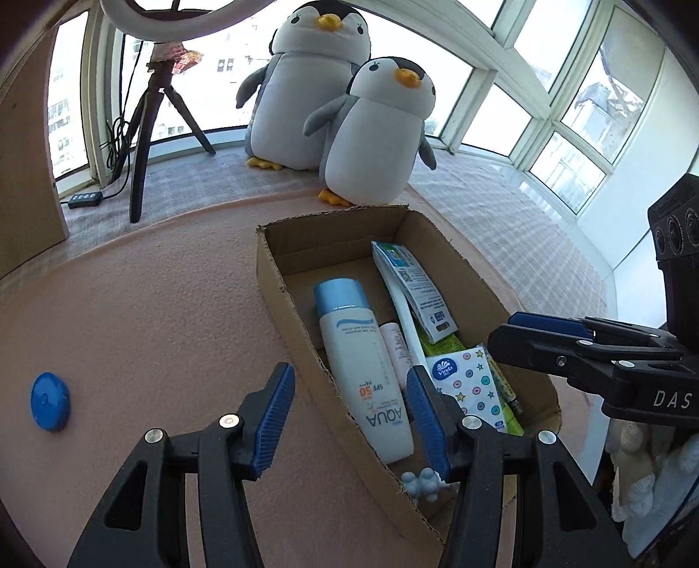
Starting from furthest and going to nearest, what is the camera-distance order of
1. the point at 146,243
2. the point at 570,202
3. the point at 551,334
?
the point at 570,202 → the point at 146,243 → the point at 551,334

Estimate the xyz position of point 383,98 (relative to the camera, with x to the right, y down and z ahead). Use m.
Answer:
(0.035, -0.219, 0.235)

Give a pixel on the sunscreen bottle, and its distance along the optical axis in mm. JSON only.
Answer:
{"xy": [367, 372], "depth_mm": 174}

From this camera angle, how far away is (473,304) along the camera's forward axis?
9.39 inches

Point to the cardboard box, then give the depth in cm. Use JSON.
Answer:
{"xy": [280, 280], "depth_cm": 16.1}

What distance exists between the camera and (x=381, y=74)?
0.214m

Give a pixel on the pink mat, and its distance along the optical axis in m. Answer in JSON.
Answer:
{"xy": [153, 306], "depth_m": 0.187}

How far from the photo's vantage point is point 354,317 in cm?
19.4

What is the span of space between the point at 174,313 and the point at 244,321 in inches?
2.51

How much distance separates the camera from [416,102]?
23.8 cm

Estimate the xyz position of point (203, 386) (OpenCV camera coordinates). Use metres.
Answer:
(-0.107, 0.064, 0.167)

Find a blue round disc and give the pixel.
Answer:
(50,401)

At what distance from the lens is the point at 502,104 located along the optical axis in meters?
0.723

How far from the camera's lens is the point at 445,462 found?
0.064 m

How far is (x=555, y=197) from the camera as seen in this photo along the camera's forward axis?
1039 millimetres

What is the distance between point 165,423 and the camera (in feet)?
0.460

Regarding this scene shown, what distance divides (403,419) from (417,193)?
38.0 centimetres

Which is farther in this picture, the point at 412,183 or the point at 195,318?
the point at 412,183

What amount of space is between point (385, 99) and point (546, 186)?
1386 mm

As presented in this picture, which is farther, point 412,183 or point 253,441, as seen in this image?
point 412,183

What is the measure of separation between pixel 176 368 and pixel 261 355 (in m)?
0.069
